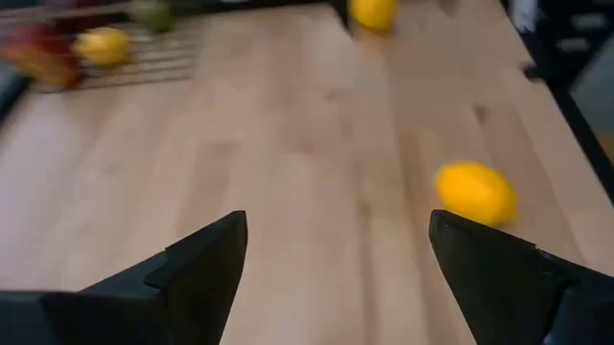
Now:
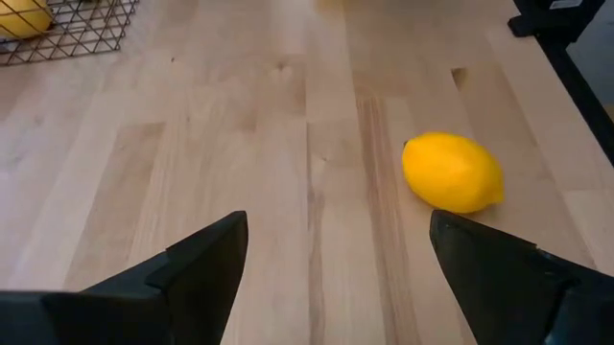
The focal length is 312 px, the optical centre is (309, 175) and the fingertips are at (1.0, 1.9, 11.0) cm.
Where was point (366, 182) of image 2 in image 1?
[405, 199]
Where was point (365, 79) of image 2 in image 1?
[402, 112]
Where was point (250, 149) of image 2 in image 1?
[309, 169]
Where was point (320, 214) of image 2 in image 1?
[369, 224]
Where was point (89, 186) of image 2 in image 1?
[176, 193]
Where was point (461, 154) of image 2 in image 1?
[485, 181]
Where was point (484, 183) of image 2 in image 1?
[502, 204]
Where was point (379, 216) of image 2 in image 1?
[417, 226]
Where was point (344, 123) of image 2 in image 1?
[386, 150]
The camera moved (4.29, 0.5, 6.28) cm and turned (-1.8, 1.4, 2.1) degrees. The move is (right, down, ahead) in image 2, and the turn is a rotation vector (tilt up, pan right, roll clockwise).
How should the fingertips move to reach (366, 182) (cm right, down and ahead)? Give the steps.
In image 1: (405, 199)
Lens distortion: small
Without the rotation = (405, 199) rotated by (1.8, -1.4, -2.1) degrees = (397, 186)
Disparity in x = 397 − 366 = 31 px
Pixels from centre = 397 − 309 = 88 px
Depth = (focal length × move right − pixels from centre × move ahead) / disparity = (312 × 4.29 − 88 × 6.28) / 31 = (1338.48 − 552.64) / 31 = 785.84 / 31 = 25.3 cm
Right of the camera = (x − centre x) × depth / focal length = (366 − 309) × 25.3 / 312 = 4.6 cm
Down from the camera = (y − centre y) × depth / focal length = (182 − 175) × 25.3 / 312 = 0.6 cm
Offset = (right, down, depth) − fingertips = (4.6, 0.6, 25.3) − (1.0, 1.9, 11.0) = (3.6, -1.3, 14.3) cm
Is that point where the fingertips would close? no
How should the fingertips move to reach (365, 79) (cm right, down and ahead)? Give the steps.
In image 1: (402, 112)
Lens distortion: small
Without the rotation = (402, 112) rotated by (1.8, -1.4, -2.1) degrees = (392, 99)
Disparity in x = 392 − 365 = 27 px
Pixels from centre = 392 − 309 = 83 px
Depth = (focal length × move right − pixels from centre × move ahead) / disparity = (312 × 4.29 − 83 × 6.28) / 27 = (1338.48 − 521.24) / 27 = 817.24 / 27 = 30.3 cm
Right of the camera ≈ 5.4 cm
Down from the camera ≈ -9.5 cm
Offset = (right, down, depth) − fingertips = (5.4, -9.5, 30.3) − (1.0, 1.9, 11.0) = (4.4, -11.4, 19.3) cm
Is that point where the fingertips would close? no
